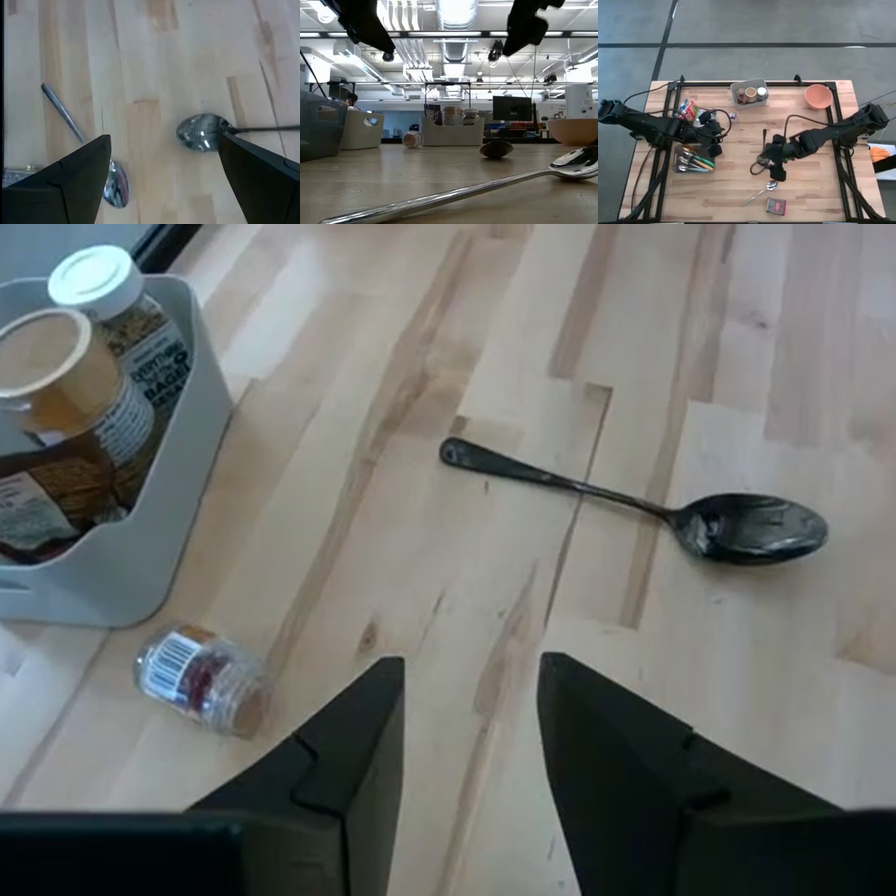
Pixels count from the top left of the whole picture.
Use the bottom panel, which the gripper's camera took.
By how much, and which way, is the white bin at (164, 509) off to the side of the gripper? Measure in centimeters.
left: 14.8
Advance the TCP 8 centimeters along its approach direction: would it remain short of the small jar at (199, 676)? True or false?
true
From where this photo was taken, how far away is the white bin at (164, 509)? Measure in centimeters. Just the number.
33.4
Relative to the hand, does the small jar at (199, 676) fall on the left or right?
left
